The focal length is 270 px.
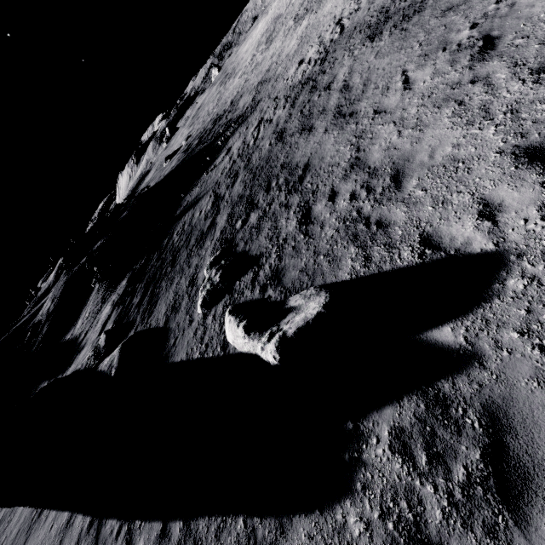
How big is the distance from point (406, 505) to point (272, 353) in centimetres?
308

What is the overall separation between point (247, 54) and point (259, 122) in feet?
185

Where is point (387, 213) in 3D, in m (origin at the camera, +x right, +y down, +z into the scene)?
(2.70, -1.38, 6.37)

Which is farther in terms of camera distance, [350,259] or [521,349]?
[350,259]

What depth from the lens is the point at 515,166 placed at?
15.8ft

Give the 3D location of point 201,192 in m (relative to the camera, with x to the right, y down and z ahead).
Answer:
(-4.75, -5.31, 18.19)

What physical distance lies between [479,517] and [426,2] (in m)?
15.0

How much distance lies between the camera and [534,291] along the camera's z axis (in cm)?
377

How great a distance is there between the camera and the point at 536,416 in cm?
317

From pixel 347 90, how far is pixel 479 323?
10869 mm

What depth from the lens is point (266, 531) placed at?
450 cm

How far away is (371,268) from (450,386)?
104 inches

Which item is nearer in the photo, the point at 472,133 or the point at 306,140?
the point at 472,133

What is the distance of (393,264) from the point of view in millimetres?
5551

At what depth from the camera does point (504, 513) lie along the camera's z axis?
2.97 metres

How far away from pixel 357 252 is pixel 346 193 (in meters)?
2.29

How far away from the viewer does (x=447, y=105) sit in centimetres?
672

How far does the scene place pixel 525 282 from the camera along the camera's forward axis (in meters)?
3.89

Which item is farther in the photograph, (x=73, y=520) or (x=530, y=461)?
(x=73, y=520)

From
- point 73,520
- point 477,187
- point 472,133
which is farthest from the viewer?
point 73,520

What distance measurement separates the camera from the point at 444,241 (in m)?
5.06

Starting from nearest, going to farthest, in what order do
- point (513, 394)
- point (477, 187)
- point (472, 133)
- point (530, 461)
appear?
1. point (530, 461)
2. point (513, 394)
3. point (477, 187)
4. point (472, 133)

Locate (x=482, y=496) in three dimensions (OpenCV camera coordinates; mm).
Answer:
(2419, 2586, 3141)
